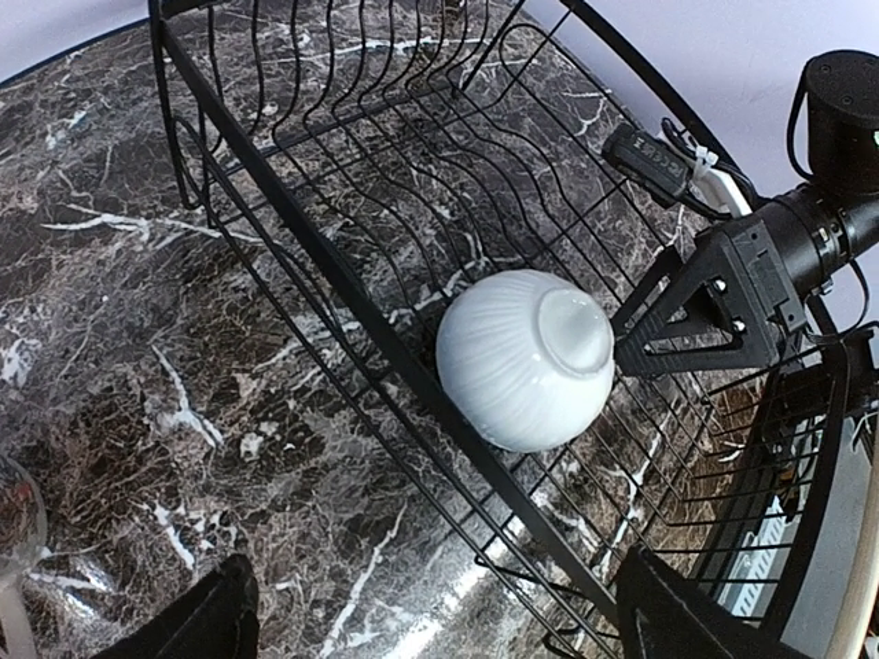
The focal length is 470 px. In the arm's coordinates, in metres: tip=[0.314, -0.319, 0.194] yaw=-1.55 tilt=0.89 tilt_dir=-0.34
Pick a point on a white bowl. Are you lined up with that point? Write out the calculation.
White bowl: pixel (526, 339)
Going straight down, the gripper lands at: (311, 540)
Error right in the picture ≈ 0.092 m
Error up in the picture ≈ 0.102 m
Picture right, in the arm's axes = (cos(yaw), sin(yaw)) = (cos(-1.55), sin(-1.55)) = (0.021, -1.000)
Picture up, in the arm's axes = (-sin(yaw), cos(yaw)) = (1.000, 0.021)
Move = error right × picture right + error up × picture up = 0.092 × (0.021, -1.000) + 0.102 × (1.000, 0.021) = (0.104, -0.090) m
Target = tip + move = (0.314, -0.319) + (0.104, -0.090) = (0.418, -0.409) m
Length of the move = √(0.104² + (-0.090)²) = 0.138 m
Lined up (within 0.02 m)? 0.138 ≥ 0.02, so no
